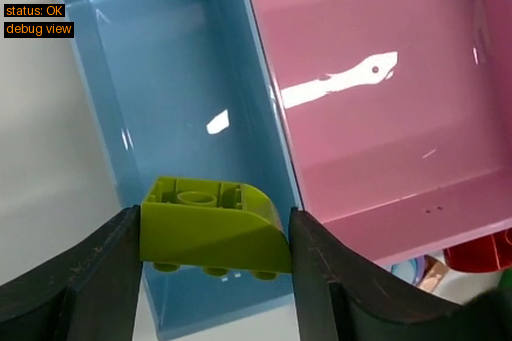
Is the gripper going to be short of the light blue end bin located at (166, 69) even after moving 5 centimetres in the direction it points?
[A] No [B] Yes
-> B
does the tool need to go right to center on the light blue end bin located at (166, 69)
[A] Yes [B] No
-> B
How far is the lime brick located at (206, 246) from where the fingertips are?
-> 1.6 centimetres
